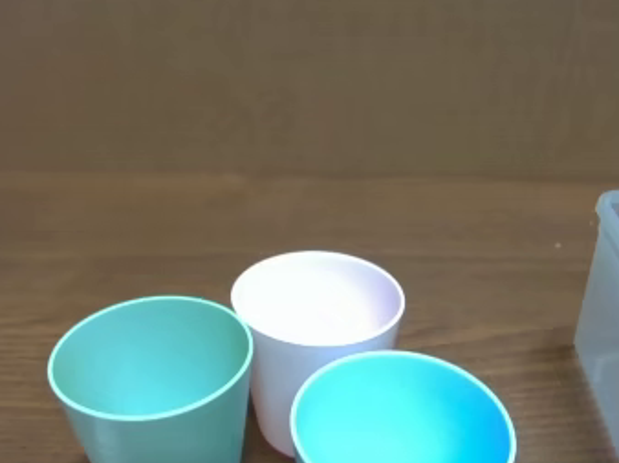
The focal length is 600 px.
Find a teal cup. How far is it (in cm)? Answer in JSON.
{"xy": [149, 363], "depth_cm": 27.5}
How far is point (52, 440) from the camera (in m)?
0.304
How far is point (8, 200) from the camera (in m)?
0.529
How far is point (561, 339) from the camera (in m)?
0.384
